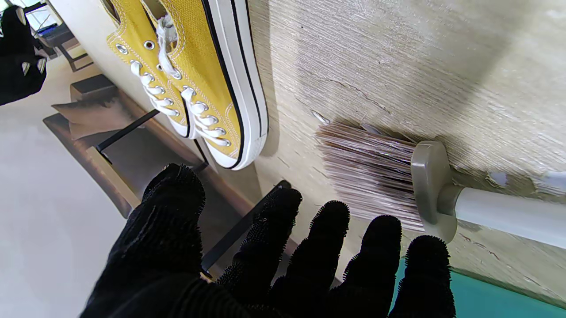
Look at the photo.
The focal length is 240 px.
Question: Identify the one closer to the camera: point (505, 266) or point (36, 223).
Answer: Point (505, 266)

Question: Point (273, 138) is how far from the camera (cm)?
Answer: 27.0cm

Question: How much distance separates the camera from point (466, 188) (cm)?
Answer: 12.8cm

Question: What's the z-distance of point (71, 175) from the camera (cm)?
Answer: 57.4cm

